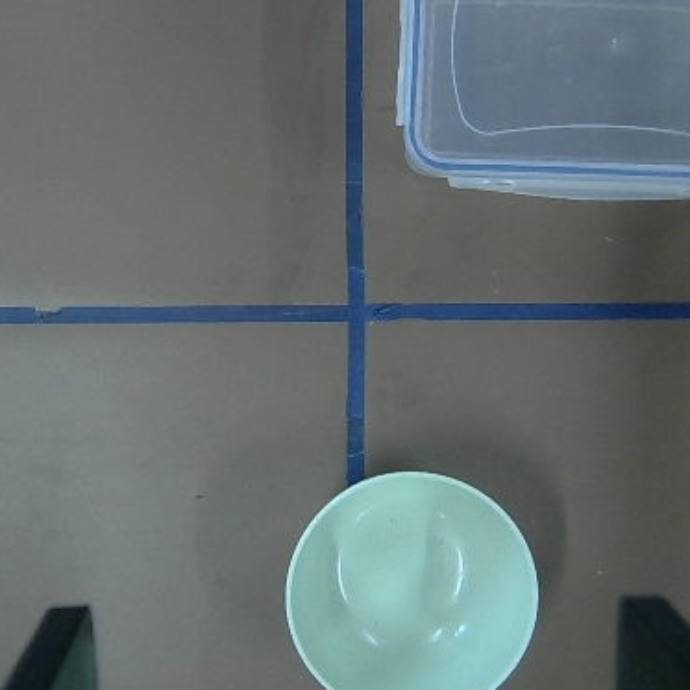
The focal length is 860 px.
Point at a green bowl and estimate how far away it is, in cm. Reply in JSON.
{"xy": [413, 579], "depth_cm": 50.3}
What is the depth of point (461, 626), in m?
0.494
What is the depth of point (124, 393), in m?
0.507
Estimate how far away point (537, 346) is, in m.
0.504
